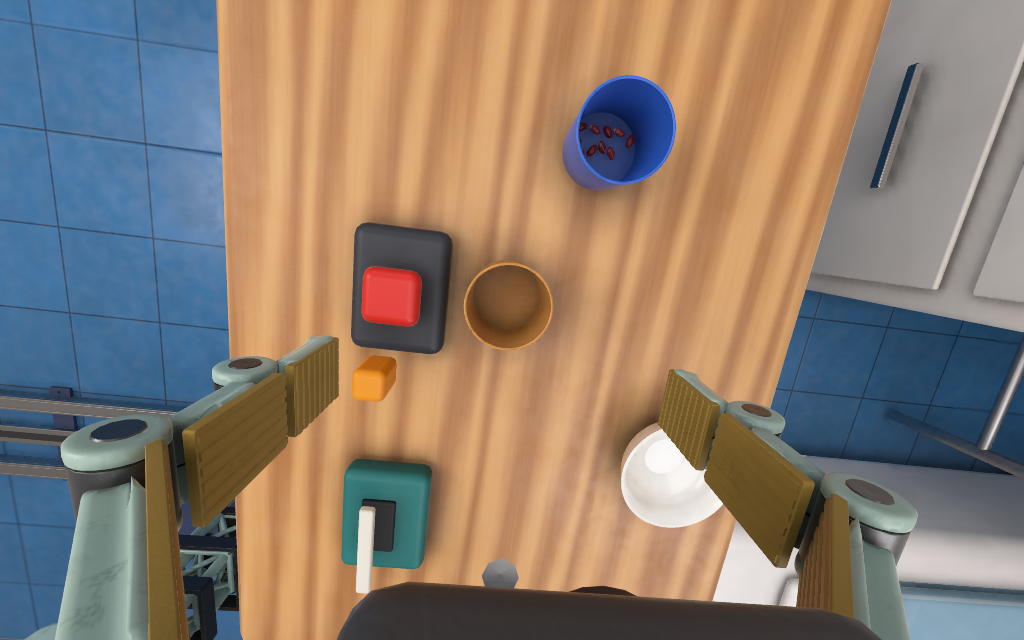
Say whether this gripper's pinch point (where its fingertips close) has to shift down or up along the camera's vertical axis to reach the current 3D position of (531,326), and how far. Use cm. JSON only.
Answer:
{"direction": "up", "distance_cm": 2.7}

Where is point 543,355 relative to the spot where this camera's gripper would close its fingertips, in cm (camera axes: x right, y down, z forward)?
(3.7, 0.4, 20.7)

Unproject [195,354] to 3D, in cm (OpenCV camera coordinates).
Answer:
(-96.5, 10.5, 118.7)

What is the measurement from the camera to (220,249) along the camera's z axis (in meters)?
1.120

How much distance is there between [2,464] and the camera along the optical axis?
1203mm

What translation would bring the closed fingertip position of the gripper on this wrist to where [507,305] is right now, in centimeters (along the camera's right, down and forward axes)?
(0.0, -4.7, 18.4)

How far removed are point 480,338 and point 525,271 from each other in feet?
0.286

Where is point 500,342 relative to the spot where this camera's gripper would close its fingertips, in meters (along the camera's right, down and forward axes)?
(-0.006, -0.013, 0.148)

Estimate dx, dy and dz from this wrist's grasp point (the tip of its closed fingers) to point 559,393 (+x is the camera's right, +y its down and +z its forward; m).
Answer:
(0.055, 0.046, 0.218)

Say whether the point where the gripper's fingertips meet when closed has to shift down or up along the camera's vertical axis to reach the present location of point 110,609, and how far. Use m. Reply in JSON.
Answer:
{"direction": "down", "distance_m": 0.018}

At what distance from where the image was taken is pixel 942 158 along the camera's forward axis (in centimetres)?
80.2

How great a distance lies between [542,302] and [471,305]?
68 mm

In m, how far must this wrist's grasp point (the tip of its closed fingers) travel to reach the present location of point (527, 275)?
0.195

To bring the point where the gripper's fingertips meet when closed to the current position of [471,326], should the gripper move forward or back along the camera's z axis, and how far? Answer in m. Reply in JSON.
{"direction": "forward", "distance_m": 0.131}

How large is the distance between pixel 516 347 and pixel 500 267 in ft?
0.282

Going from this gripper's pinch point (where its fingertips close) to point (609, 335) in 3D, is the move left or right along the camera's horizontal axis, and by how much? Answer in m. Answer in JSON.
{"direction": "right", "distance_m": 0.106}

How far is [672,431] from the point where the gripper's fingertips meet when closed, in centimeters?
8.8

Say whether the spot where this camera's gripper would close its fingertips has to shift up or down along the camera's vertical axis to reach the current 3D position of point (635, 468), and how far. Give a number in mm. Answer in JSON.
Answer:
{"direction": "down", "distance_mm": 131}

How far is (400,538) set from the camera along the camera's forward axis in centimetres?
41.7

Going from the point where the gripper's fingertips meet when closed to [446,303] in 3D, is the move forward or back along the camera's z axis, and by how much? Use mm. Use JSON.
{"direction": "forward", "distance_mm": 171}
